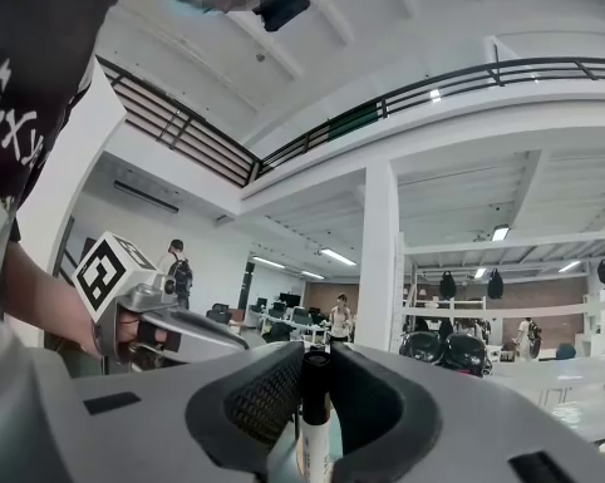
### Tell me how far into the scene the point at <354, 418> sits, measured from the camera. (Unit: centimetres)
~6.7 cm

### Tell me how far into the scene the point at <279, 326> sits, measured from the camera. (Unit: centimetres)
~222.8 cm

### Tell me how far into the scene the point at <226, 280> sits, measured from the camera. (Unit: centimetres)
~437.6 cm

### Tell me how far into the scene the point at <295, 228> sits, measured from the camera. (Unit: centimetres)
~417.8 cm

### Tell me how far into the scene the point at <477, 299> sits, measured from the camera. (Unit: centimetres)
~364.4 cm

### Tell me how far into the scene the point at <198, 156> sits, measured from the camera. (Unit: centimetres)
~301.5 cm

